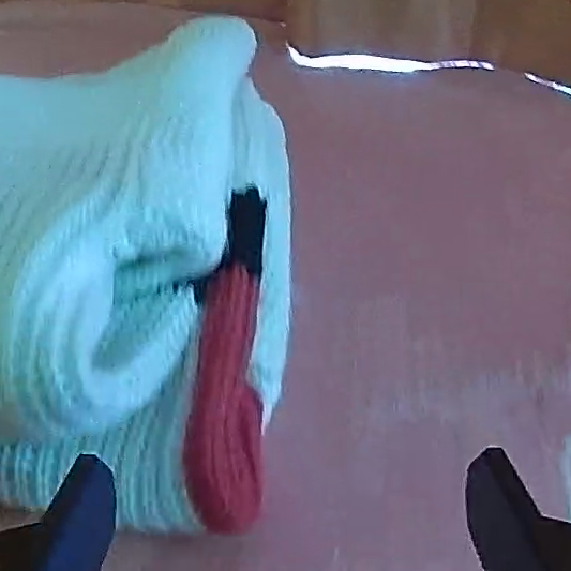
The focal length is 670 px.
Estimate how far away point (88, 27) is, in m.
0.513
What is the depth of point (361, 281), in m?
0.291
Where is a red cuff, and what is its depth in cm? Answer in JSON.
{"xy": [226, 427], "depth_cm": 18.7}
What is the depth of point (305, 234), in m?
0.316
